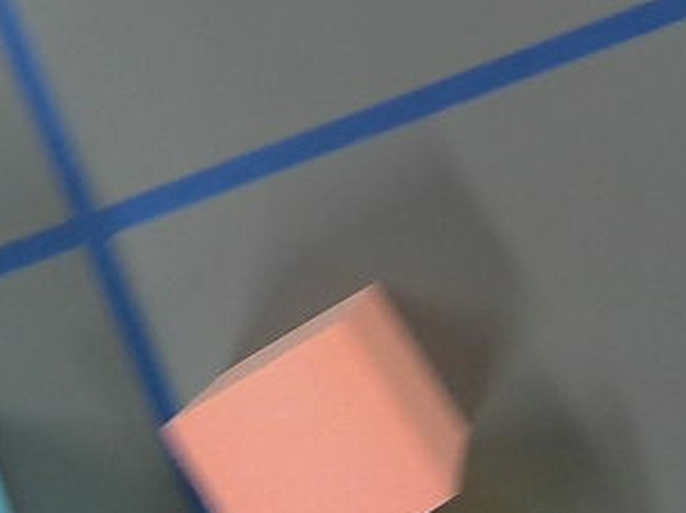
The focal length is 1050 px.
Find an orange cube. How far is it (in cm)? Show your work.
Pixel: (323, 443)
Edge pixels: (214, 512), (434, 375)
Apparent size = sqrt((434 - 214)**2 + (512 - 375)**2) = 259 px
Actual size ~ 8.0 cm
Depth = focal length * actual size / apparent size = 1050 * 8.0 / 259 = 32.4 cm
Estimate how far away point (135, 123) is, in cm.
36.0
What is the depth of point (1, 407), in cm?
36.7
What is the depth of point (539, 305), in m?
0.350
